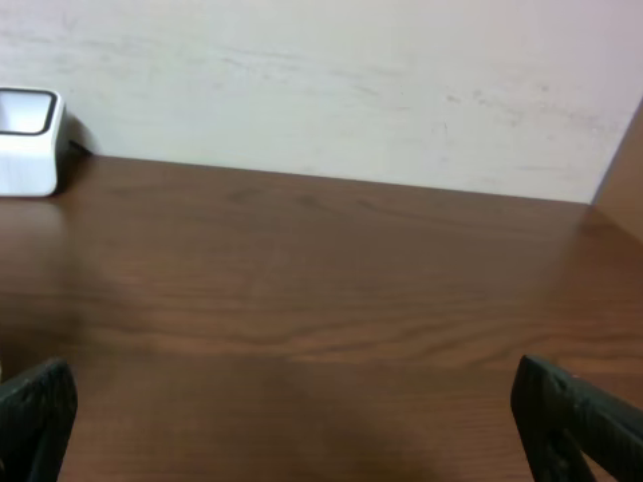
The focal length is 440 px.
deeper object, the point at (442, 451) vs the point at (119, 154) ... the point at (119, 154)
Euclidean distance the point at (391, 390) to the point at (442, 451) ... 2.0 in
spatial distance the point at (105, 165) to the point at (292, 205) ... 9.6 in
